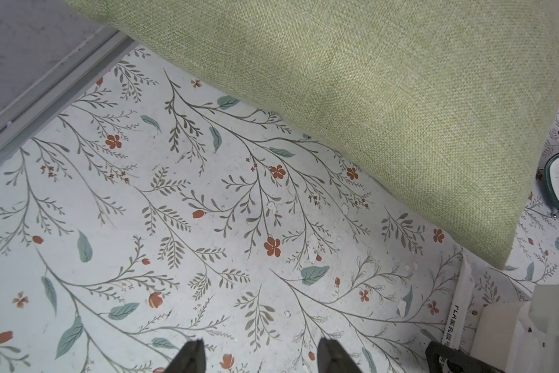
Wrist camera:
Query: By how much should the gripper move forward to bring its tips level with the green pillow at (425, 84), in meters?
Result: 0.112
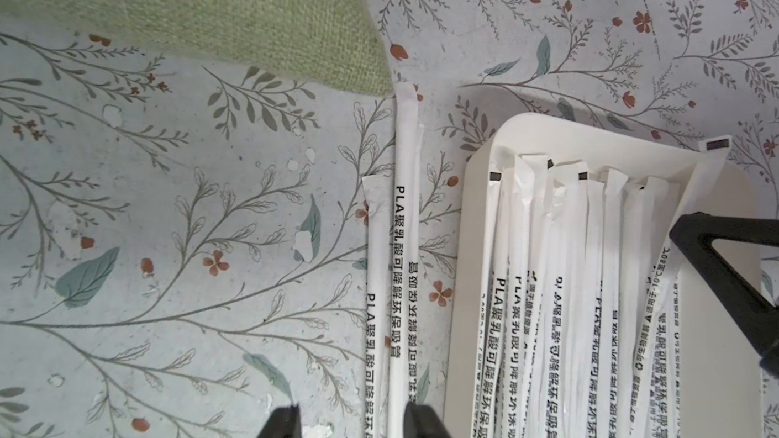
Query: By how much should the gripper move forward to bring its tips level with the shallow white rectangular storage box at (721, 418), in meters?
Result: 0.087
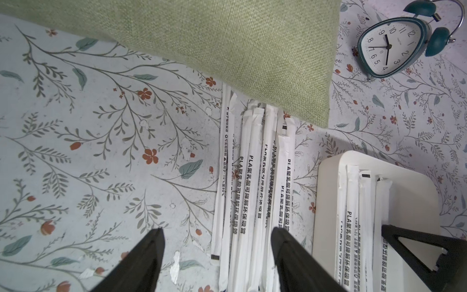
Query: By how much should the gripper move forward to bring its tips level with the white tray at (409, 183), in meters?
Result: 0.147
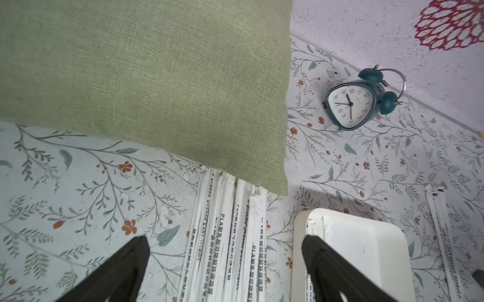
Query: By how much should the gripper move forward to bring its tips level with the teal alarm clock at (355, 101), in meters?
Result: 0.251
